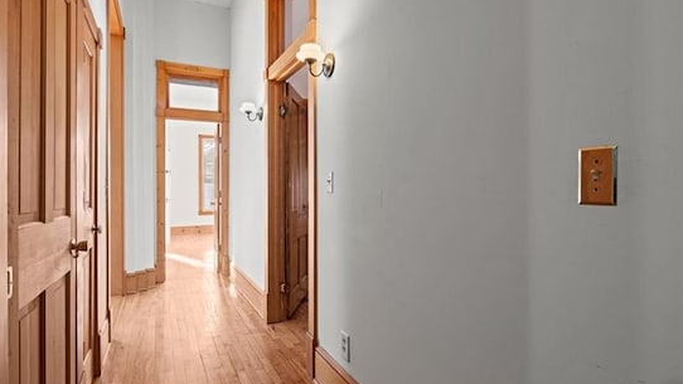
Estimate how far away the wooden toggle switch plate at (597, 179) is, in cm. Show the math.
Opposite edges: (598, 146), (597, 205)
Actual size ≈ 12.7 cm
Apparent size = √((598 − 597)² + (205 − 146)²) = 59 px
Focal length ≈ 380 px
Depth = focal length × actual size / apparent size = 380 × 12.7 / 59 = 81.8 cm
